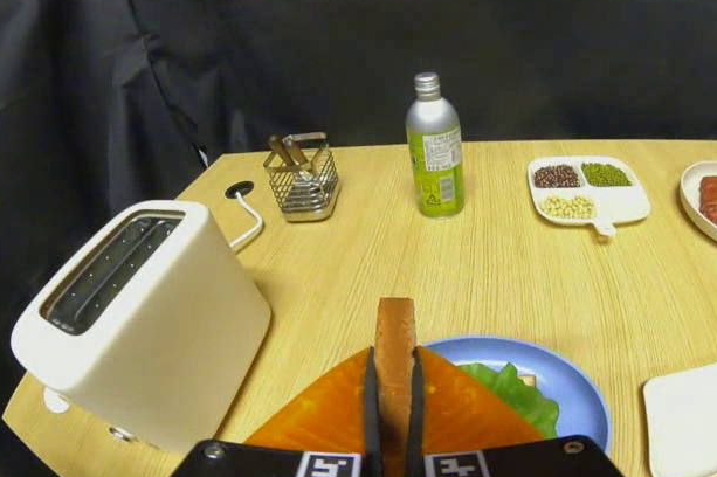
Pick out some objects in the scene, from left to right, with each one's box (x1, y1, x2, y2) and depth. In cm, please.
- white toaster: [11, 201, 271, 452]; 20.6 cm
- metal wire basket: [263, 132, 339, 222]; 52.7 cm
- green bottle: [406, 72, 464, 217]; 42.7 cm
- white divided plate: [526, 155, 651, 236]; 44.8 cm

